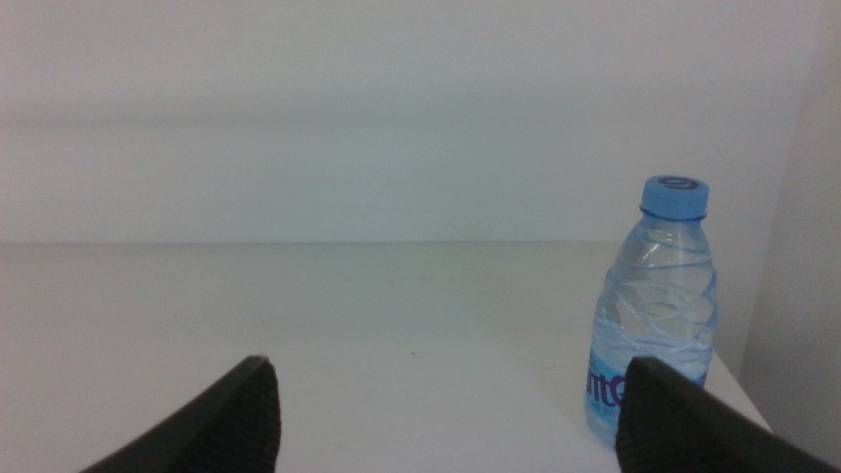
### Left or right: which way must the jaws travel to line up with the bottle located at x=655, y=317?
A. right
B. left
A. right

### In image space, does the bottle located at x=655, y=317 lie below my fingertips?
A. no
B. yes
A. no

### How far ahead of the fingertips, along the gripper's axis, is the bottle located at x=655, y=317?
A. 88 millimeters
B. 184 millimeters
B. 184 millimeters

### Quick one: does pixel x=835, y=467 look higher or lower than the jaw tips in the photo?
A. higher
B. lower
B. lower

